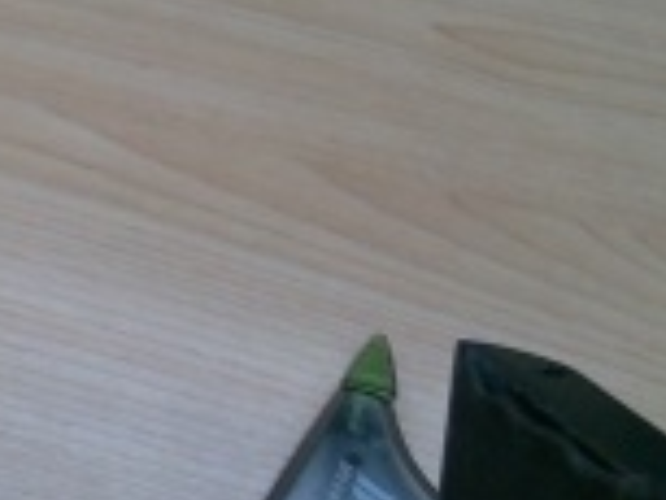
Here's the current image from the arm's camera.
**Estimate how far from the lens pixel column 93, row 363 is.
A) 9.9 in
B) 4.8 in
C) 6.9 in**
C

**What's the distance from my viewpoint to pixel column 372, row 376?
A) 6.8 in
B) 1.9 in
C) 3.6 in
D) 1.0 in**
A

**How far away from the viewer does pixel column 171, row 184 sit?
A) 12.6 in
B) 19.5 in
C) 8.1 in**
C

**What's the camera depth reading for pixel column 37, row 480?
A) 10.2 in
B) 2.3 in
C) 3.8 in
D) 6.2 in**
D

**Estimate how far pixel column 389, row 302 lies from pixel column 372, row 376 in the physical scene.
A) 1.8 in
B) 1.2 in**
B

